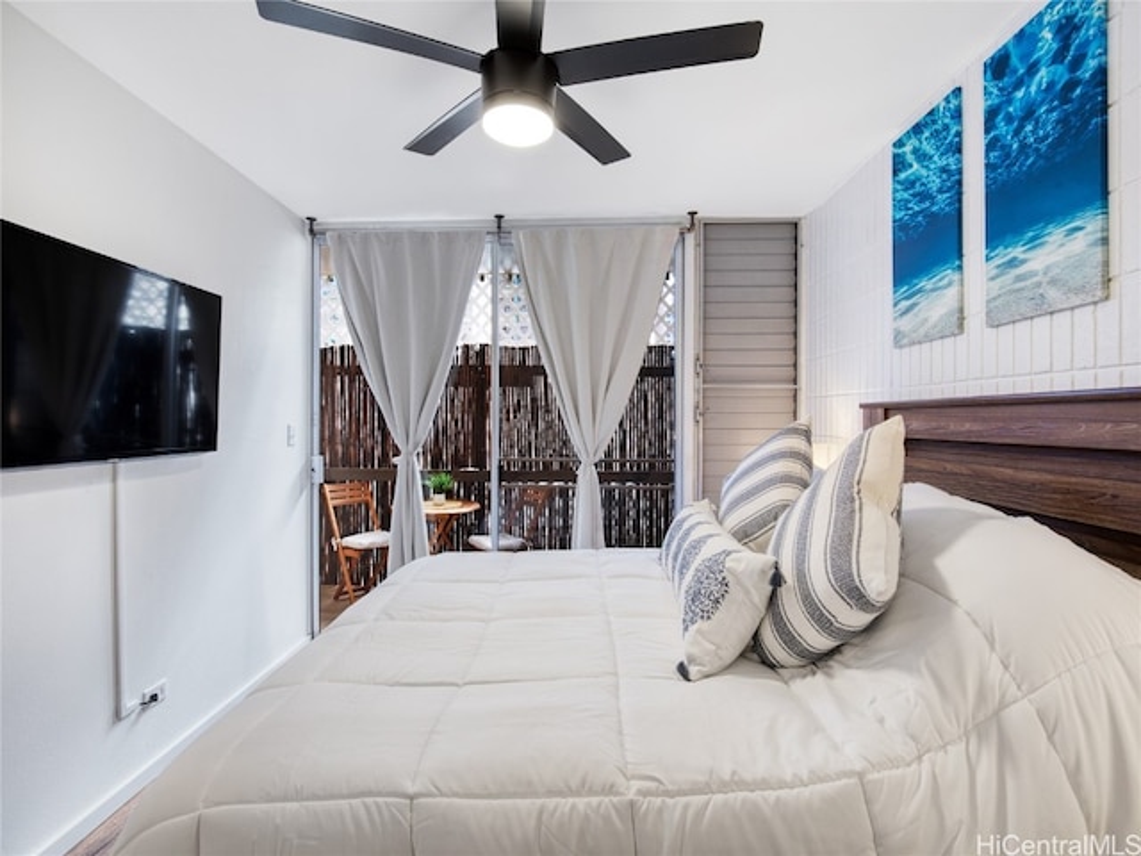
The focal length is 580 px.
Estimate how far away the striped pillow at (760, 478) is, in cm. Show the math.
Endpoints: (808, 424), (732, 536)
Physical span ≈ 40.2 cm
Apparent span = √((808 - 732)² + (536 - 424)²) = 135 px
Depth = focal length × physical span / apparent span = 580 × 40.2 / 135 = 172.7 cm
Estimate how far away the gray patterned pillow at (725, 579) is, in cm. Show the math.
Endpoints: (696, 501), (723, 670)
Physical span ≈ 36.7 cm
Apparent span = √((723 - 696)² + (670 - 501)²) = 171 px
Depth = focal length × physical span / apparent span = 580 × 36.7 / 171 = 124.5 cm
